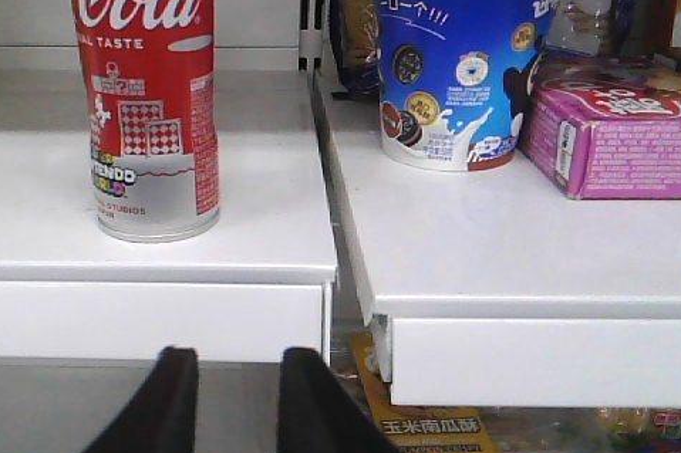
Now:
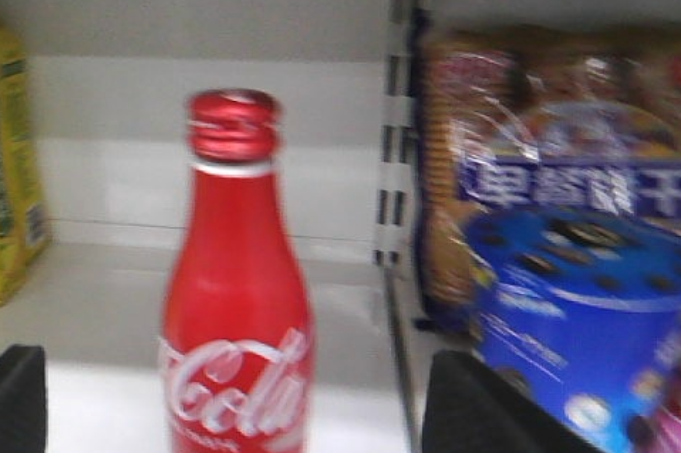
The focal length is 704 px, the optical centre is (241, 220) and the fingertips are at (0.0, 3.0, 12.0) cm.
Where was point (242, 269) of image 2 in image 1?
out of view
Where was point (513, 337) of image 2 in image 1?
[405, 8]
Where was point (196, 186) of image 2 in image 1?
out of view
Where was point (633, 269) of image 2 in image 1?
out of view
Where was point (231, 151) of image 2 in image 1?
out of view
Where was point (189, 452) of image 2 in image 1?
[99, 65]
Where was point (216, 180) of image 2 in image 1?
out of view
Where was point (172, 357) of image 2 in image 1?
out of view
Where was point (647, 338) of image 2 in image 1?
out of view
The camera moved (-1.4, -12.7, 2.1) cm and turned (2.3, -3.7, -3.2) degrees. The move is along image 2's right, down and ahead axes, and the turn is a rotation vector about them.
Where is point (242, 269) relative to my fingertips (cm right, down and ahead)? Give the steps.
In image 1: out of view, so can't triangulate
Depth ≈ 21.6 cm
Right of the camera = (x - centre x) · depth / focal length = (242 - 241) · 21.6 / 704 = 0.0 cm
Down from the camera = (y - centre y) · depth / focal length = (269 - 220) · 21.6 / 704 = 1.5 cm
From the fingertips = (right, down, depth) - fingertips = (0.0, 1.5, 21.6) - (0.0, 3.0, 12.0) = (0.0, -1.5, 9.6) cm
Would closing now pinch that exact spot? no
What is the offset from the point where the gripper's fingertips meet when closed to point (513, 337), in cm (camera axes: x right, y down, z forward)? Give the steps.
In image 1: (405, 8)
Lens distortion: small
Corrected for the turn = (405, 8) rotated by (-2.3, 3.7, 3.2) degrees = (463, 46)
Shift in y = 46 - 337 = -291 px
Pixels from centre = 46 - 220 = -174 px
Depth = (focal length · move down - pixels from centre · move ahead) / shift = (704 · (-12.7) - (-174) · 2.1) / (-291) = (-8940.8 - (-365.4)) / (-291) = -8575.4 / (-291) = 29.5 cm
Right of the camera = (x - centre x) · depth / focal length = (513 - 241) · 29.5 / 704 = 11.4 cm
Down from the camera = (y - centre y) · depth / focal length = (337 - 220) · 29.5 / 704 = 4.9 cm
From the fingertips = (right, down, depth) - fingertips = (11.4, 4.9, 29.5) - (0.0, 3.0, 12.0) = (11.4, 1.9, 17.5) cm
Would closing now pinch that exact spot? no
